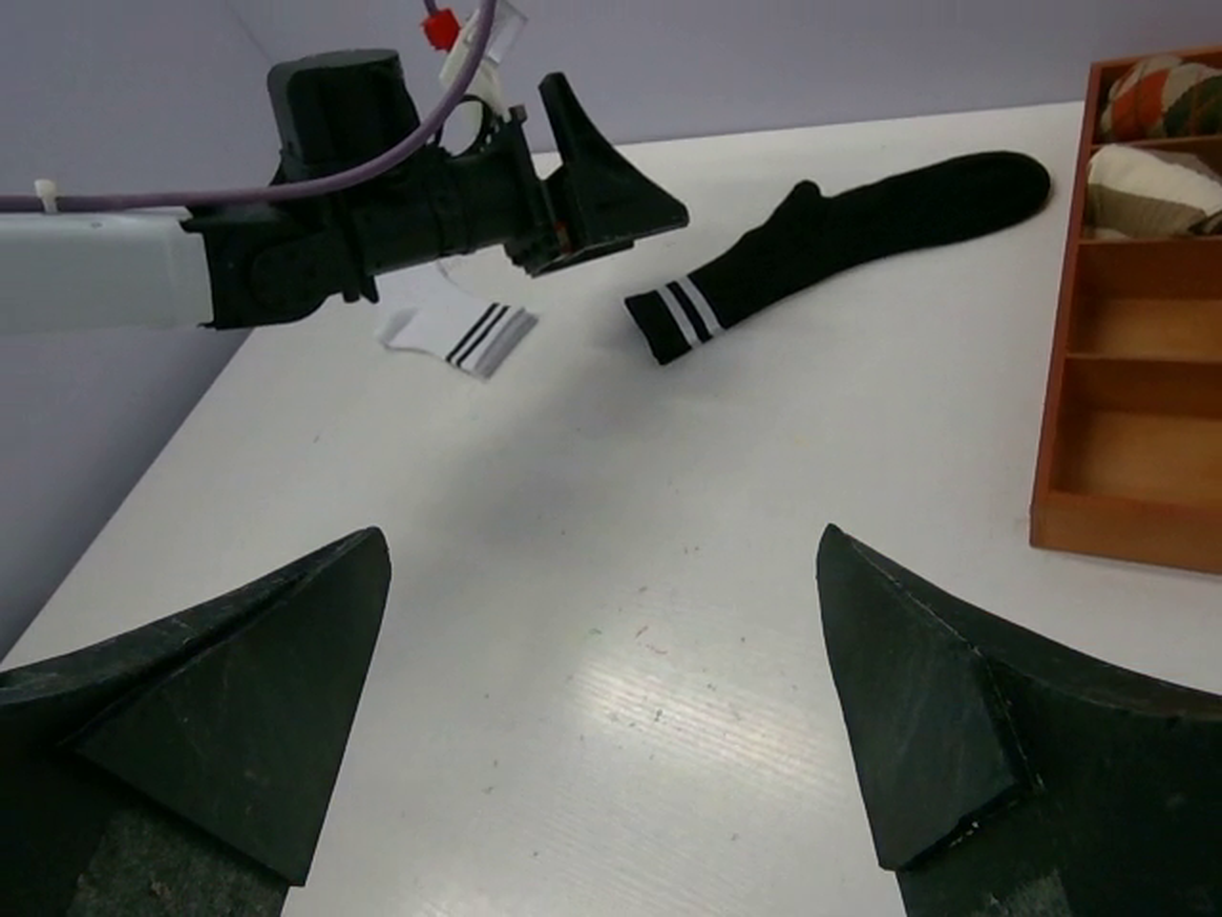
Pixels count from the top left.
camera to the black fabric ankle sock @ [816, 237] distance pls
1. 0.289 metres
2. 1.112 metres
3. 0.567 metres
3
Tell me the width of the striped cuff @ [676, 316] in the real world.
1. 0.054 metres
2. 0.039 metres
1
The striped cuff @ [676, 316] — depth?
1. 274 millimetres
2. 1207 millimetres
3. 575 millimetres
3
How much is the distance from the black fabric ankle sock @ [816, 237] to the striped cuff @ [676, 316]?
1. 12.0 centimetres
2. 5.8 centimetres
1
